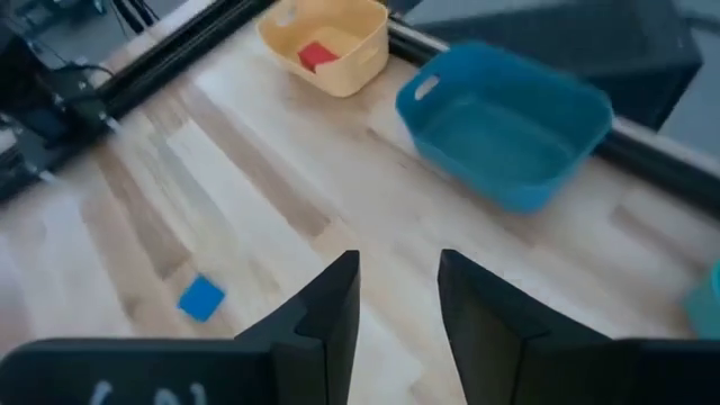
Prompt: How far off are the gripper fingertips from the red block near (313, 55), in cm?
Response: 40.8

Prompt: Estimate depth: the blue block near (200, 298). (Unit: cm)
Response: 33.0

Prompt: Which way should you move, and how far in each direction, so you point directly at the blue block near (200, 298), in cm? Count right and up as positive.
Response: -16.1, -13.9

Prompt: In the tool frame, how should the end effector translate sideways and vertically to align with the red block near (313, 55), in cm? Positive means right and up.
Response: -7.7, 7.1

